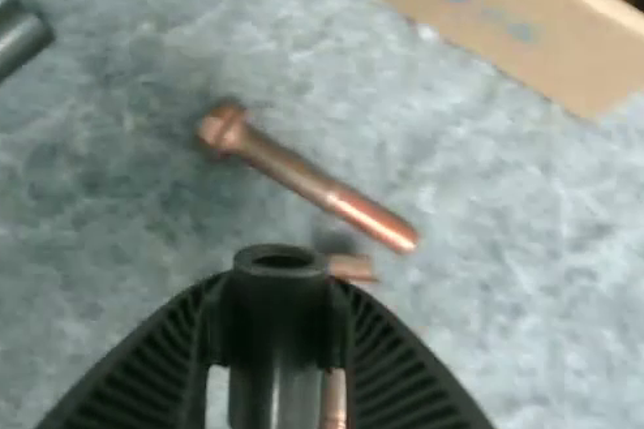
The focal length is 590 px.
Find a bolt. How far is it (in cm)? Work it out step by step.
Pixel: (224, 131)
Opposite edges: (207, 114), (405, 252)
Span in pixels = √((405 − 207)² + (252 − 114)²) = 241 px
Actual span ≈ 7.2 cm
Depth = focal length × actual span / span in pixels = 590 × 7.2 / 241 = 17.6 cm
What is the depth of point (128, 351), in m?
0.095
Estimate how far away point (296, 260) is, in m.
0.125
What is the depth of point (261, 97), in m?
0.191
